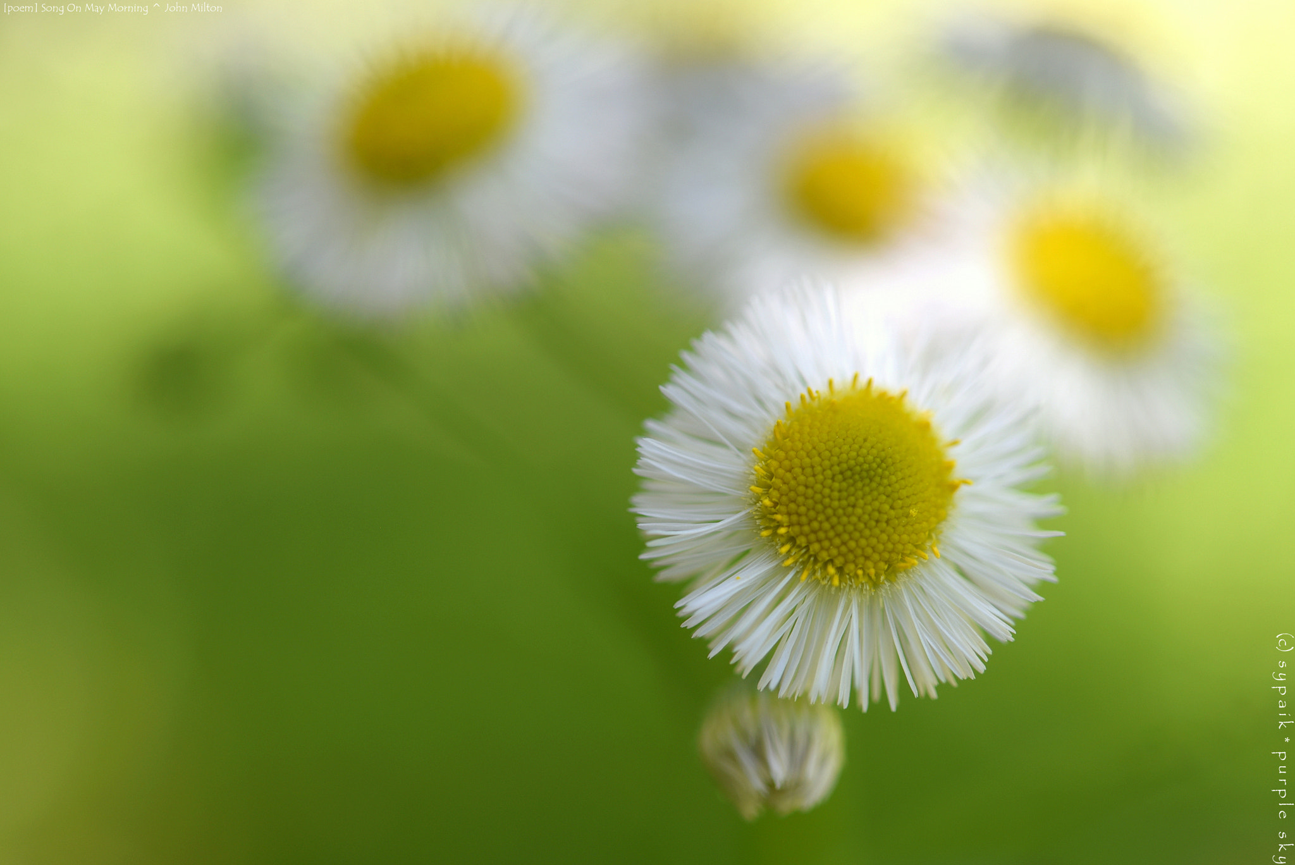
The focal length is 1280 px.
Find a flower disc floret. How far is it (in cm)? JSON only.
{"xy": [852, 484], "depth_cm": 4.9}
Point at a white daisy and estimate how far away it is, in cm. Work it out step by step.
Location: (840, 503)
Edge pixels: (676, 370), (1006, 638)
Size in pixels = √((1006 − 676)² + (638 − 370)²) = 425 px
True size ≈ 1.6 cm
Depth = focal length × true size / size in pixels = 1280 × 1.6 / 425 = 4.8 cm
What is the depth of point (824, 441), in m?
0.049
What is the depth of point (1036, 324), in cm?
7.0
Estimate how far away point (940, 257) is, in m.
0.070
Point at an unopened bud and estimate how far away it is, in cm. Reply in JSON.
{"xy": [772, 751], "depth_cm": 5.1}
